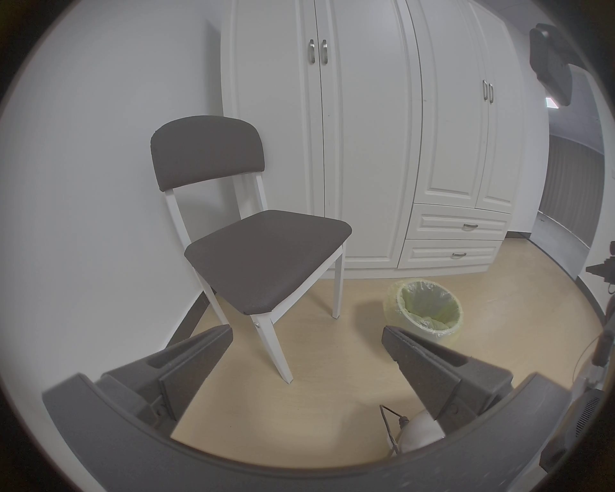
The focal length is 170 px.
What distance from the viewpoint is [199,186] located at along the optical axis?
0.71 m

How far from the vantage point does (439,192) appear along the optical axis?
2.003ft

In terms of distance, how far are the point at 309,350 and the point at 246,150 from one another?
0.77 m

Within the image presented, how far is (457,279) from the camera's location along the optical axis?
2.656 feet

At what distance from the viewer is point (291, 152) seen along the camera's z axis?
59.6 cm

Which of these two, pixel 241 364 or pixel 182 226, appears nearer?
pixel 182 226

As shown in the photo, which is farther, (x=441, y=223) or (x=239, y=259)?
(x=441, y=223)

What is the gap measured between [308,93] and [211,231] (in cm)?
78.9

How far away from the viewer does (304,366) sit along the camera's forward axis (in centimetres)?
51.8

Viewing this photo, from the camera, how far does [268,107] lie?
50.6 centimetres

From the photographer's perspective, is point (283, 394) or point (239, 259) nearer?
point (239, 259)

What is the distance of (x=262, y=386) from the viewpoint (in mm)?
450

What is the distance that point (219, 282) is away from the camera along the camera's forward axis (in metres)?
0.29

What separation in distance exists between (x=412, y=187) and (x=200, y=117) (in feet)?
2.72

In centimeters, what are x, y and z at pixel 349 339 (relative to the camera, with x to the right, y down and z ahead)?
(17.1, 37.0, 59.9)

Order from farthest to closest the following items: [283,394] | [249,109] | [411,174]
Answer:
1. [411,174]
2. [249,109]
3. [283,394]

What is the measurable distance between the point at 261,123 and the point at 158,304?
795 mm

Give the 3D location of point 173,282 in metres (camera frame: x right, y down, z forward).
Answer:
(-0.547, 0.145, 0.560)

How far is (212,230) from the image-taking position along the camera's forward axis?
2.728ft

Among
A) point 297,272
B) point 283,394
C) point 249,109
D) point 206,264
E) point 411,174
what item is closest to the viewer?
point 297,272

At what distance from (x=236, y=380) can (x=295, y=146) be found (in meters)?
0.89

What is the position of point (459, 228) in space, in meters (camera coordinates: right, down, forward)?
(0.804, -0.094, 0.678)

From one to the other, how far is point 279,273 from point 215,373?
536 mm
